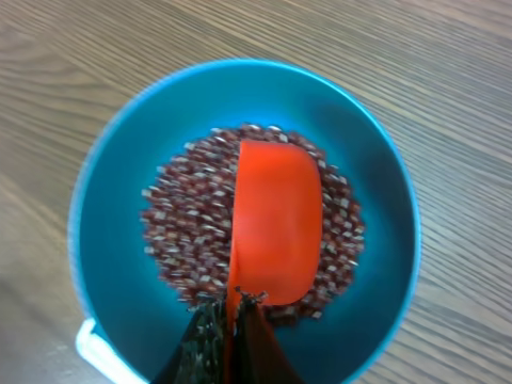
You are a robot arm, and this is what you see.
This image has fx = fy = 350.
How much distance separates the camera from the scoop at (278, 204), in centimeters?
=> About 10.6 cm
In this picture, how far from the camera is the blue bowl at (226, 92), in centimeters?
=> About 18.9 cm
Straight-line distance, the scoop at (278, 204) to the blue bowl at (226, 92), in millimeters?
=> About 103 mm
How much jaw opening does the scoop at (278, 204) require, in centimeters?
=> About 2.8 cm
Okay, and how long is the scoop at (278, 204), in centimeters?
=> About 5.2 cm
